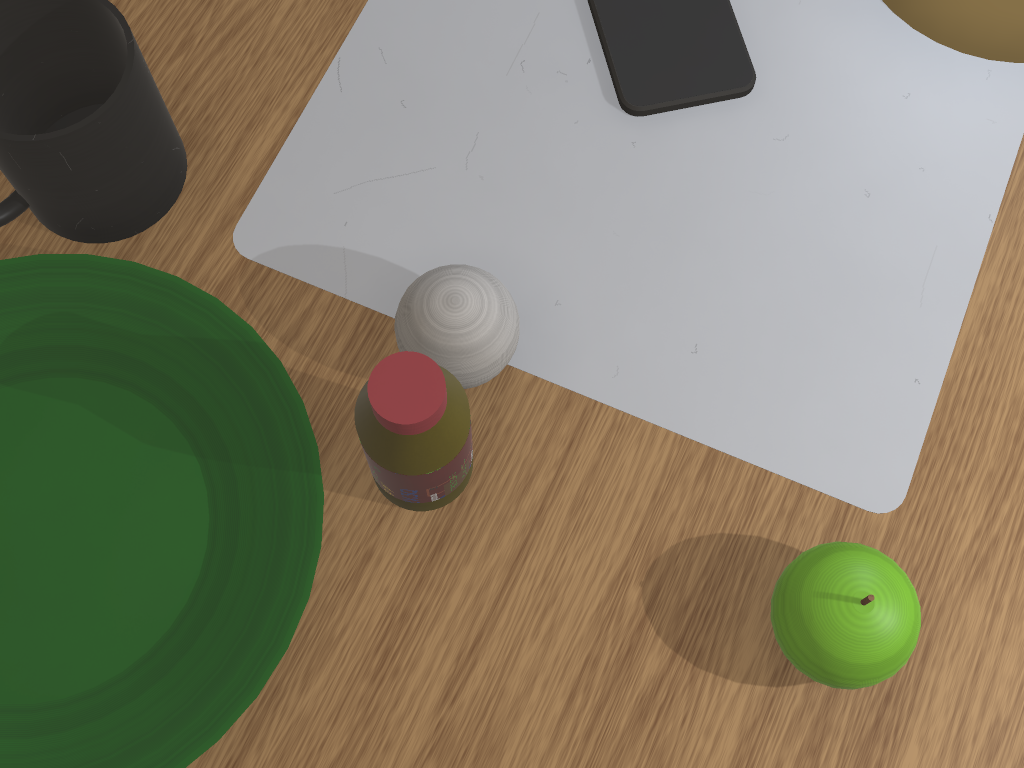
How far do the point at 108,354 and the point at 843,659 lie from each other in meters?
0.352

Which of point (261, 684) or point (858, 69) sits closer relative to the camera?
point (261, 684)

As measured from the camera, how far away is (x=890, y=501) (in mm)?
536

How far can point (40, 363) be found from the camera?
1.803ft

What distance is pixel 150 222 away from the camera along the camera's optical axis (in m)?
0.580

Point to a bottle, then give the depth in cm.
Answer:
(415, 431), 45.4 cm

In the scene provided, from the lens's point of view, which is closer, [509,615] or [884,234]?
[509,615]

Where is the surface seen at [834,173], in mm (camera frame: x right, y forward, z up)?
(164, 597, 107)

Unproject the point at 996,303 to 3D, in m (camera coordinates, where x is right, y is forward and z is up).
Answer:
(0.236, 0.572, 0.039)

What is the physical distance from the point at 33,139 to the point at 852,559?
0.380m

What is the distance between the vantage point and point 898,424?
1.801 feet

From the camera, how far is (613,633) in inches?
20.23

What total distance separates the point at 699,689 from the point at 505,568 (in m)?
0.099

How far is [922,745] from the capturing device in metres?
0.498

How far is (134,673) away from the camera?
1.642 ft

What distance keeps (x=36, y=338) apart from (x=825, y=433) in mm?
371

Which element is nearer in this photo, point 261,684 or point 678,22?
point 261,684

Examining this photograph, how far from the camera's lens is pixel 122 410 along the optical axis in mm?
544
